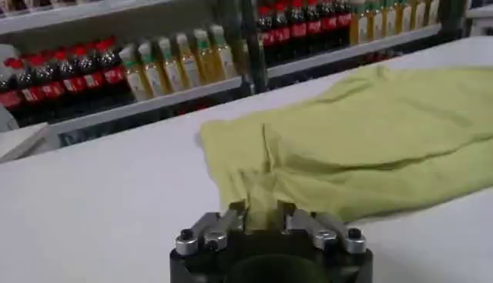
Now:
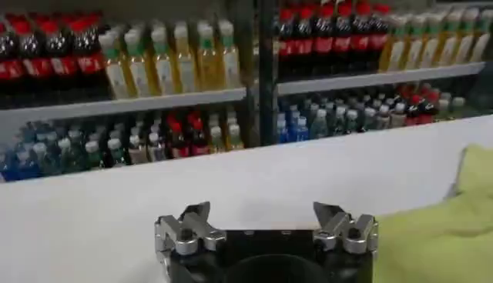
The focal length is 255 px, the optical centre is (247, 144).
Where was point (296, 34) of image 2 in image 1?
[276, 25]
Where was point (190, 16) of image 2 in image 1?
[186, 27]
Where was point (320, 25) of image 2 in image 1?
[294, 14]
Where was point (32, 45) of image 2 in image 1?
[69, 68]
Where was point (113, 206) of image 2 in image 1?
[165, 135]
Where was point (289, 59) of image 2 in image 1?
[272, 46]
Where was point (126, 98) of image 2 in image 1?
[145, 100]
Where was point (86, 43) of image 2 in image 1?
[109, 59]
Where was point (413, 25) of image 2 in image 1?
[371, 2]
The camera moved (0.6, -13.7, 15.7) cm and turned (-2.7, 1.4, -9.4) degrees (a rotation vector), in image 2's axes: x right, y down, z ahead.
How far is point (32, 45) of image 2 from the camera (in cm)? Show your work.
In image 1: (69, 68)
Lens distortion: small
Corrected for the turn = (69, 68) rotated by (2.7, -1.4, 9.4) degrees = (73, 24)
Disparity in x = 73 - 32 = 41 px
Pixels from centre = 73 - 247 = -174 px
Depth = (focal length · move right - pixels from centre · move ahead) / disparity = (255 · 0.6 - (-174) · 15.7) / 41 = (153 - (-2731.8)) / 41 = 2884.8 / 41 = 70.4 cm
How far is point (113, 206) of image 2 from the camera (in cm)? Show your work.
In image 1: (165, 135)
Lens distortion: small
Corrected for the turn = (165, 135) rotated by (2.7, -1.4, 9.4) degrees = (161, 109)
Disparity in y = 109 - 206 = -97 px
Pixels from centre = 109 - 144 = -35 px
Depth = (focal length · move down - pixels from centre · move ahead) / disparity = (255 · (-13.7) - (-35) · 15.7) / (-97) = (-3493.5 - (-549.5)) / (-97) = -2944 / (-97) = 30.4 cm
